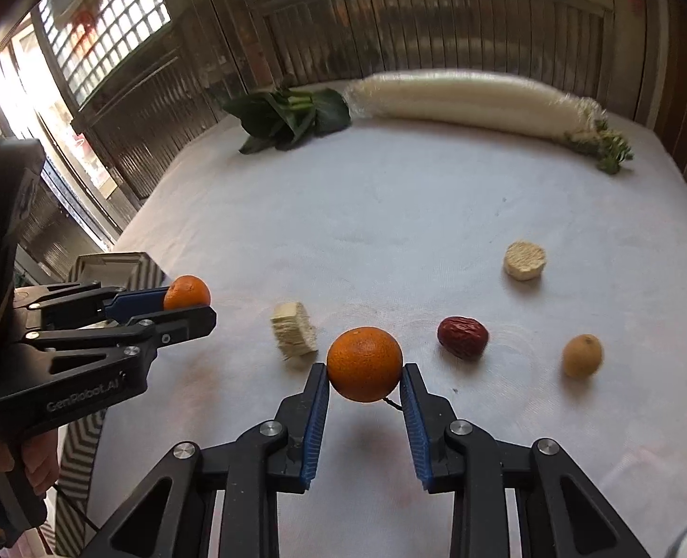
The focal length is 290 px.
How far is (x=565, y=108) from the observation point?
0.200 meters

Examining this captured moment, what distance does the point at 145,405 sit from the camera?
0.173 metres

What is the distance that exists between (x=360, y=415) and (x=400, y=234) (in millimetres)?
128

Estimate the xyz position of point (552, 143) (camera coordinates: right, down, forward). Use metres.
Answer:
(0.232, -0.160, 0.242)

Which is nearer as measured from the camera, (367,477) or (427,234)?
(367,477)

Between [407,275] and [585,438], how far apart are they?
0.495 ft

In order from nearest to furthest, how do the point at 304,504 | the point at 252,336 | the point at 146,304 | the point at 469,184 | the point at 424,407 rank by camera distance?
the point at 424,407 < the point at 304,504 < the point at 146,304 < the point at 252,336 < the point at 469,184

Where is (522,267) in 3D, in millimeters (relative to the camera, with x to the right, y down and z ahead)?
(108, -9, 154)

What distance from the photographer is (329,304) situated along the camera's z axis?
18.7 centimetres

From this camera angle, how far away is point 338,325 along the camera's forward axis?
6.94 inches

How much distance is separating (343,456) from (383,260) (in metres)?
0.127

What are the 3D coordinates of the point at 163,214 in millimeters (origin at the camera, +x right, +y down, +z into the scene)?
(-247, -92, 340)

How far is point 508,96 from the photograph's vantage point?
8.94 inches

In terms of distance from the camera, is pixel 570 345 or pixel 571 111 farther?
pixel 571 111

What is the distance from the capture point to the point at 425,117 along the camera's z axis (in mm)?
300

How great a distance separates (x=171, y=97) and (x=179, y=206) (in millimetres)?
504

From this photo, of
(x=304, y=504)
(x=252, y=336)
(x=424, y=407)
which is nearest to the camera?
(x=424, y=407)

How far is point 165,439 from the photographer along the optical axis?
0.153 meters

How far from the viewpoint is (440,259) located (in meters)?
0.187

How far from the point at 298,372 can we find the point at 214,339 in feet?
0.244

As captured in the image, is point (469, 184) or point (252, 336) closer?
point (252, 336)

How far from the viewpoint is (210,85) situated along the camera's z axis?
522mm

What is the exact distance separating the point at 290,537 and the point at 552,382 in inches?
6.46
